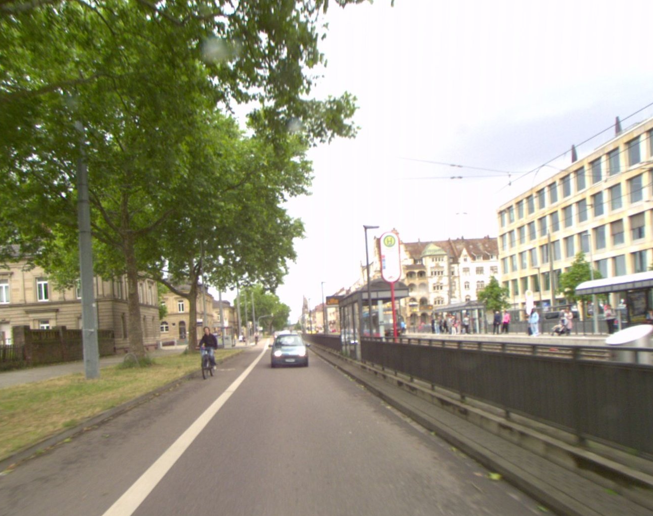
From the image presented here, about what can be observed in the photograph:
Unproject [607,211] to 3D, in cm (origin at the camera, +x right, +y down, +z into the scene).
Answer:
(2990, -445, 5407)

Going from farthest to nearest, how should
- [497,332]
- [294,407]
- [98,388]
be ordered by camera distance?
[497,332] → [98,388] → [294,407]

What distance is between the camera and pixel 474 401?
6559 millimetres

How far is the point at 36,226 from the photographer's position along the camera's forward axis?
1927 centimetres

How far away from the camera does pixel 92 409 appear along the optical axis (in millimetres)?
8877

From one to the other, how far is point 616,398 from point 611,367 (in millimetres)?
262

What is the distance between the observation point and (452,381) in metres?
7.42

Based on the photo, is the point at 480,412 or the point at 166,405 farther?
the point at 166,405

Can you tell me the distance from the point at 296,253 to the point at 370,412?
24.1 meters

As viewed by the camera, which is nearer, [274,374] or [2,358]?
[274,374]

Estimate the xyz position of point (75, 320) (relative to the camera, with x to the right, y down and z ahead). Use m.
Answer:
(-23.14, 5.70, 39.45)

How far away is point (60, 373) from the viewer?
20.6 m

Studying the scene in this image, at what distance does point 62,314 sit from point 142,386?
32055mm

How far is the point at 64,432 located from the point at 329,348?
70.4ft

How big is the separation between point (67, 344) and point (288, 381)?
23.2 m

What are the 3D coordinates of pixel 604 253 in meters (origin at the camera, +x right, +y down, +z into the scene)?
(30.09, -0.02, 54.24)

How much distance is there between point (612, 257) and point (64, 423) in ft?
189

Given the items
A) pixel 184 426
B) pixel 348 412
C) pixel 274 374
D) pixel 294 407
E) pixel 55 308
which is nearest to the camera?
pixel 184 426

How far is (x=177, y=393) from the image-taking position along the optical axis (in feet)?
40.3

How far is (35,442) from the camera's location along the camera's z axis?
239 inches

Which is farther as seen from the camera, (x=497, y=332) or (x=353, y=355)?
(x=497, y=332)

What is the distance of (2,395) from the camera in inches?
495

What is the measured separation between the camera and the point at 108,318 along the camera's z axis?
39.8 meters
